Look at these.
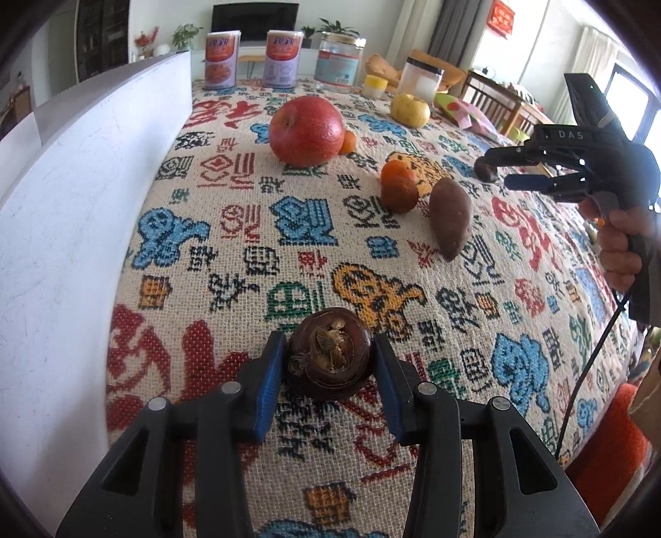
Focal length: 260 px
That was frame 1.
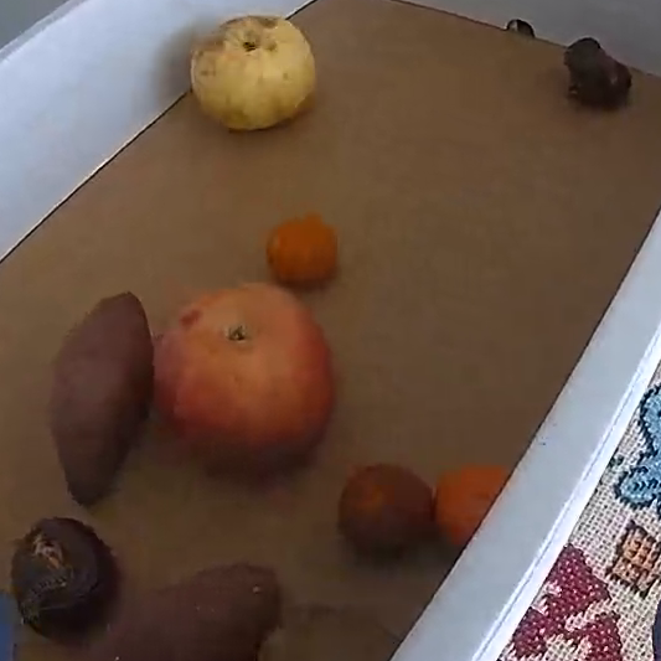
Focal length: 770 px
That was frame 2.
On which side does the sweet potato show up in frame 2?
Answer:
left
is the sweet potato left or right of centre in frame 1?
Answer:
right
